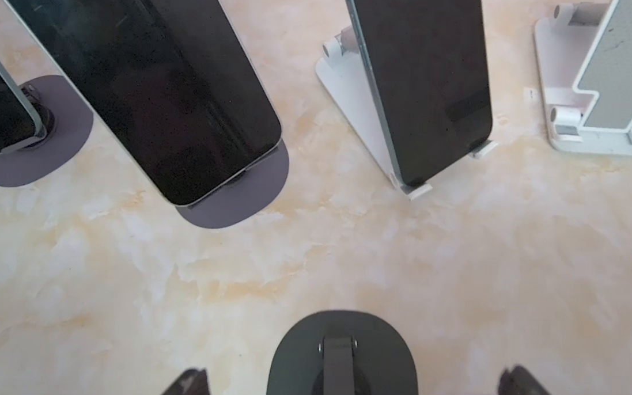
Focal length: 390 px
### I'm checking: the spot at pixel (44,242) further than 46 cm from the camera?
No

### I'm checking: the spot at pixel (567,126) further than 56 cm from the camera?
No

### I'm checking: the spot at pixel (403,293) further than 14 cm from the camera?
Yes

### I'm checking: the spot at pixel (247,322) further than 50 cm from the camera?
No

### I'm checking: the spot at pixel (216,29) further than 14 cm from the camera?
Yes

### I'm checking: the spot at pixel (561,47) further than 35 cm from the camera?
No

